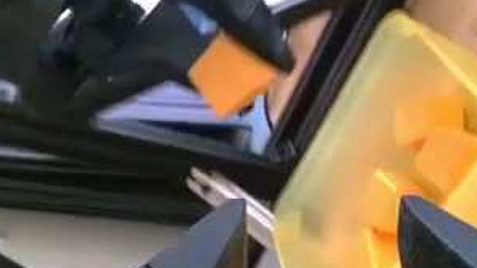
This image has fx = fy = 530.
Question: If this photo were cut into a left photo and a right photo, which one, right or left, would the orange cube at (426,112) mostly fit into?
Answer: right

Question: With only leftward moves allowed in the camera's view, which of the orange cube at (426,112) or the orange block at (229,73) should be moved to close the gap between them?
Answer: the orange cube

